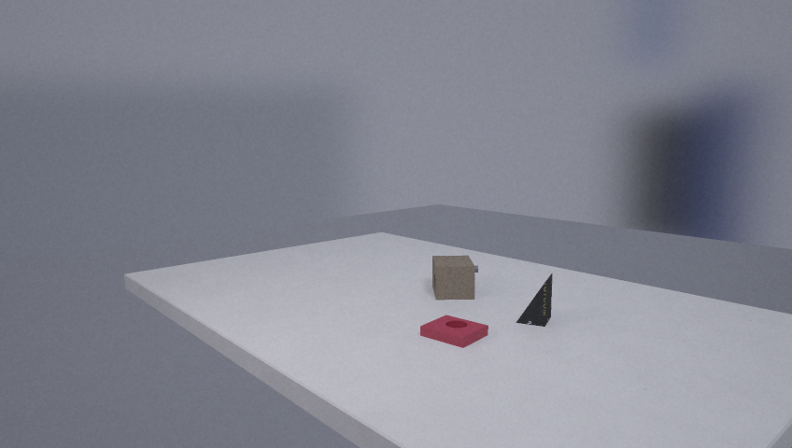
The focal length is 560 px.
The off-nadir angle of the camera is 81 deg.
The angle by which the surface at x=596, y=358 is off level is 0 deg.
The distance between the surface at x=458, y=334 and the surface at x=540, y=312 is 13cm.
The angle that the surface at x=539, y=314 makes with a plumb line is 0 deg.
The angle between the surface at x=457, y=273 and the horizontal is 90 deg.
